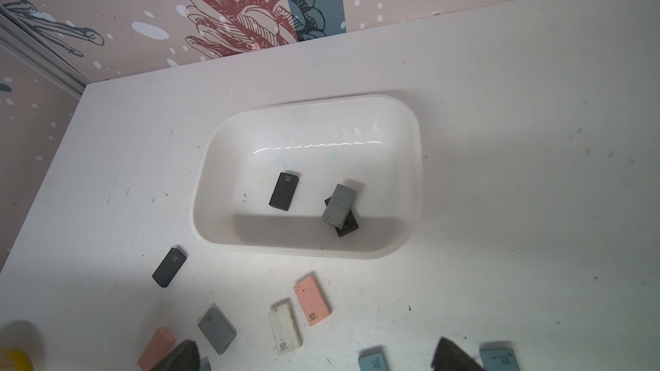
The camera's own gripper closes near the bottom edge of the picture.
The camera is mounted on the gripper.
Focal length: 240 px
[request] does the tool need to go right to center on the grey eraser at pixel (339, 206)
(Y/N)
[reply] Y.
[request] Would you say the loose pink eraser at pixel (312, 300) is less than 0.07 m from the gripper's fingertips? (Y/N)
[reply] N.
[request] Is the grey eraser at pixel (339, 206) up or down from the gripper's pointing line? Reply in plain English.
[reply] For pointing at the grey eraser at pixel (339, 206), the required vertical shift in the gripper's frame is down.
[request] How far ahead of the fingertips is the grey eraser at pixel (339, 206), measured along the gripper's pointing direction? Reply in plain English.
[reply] Measured along the approach axis, the fingertips are short of the grey eraser at pixel (339, 206) by 189 mm.
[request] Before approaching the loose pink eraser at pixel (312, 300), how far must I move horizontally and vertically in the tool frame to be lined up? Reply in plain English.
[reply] Aligning the claw with the loose pink eraser at pixel (312, 300) in the gripper's frame takes 4 mm left and 108 mm down.
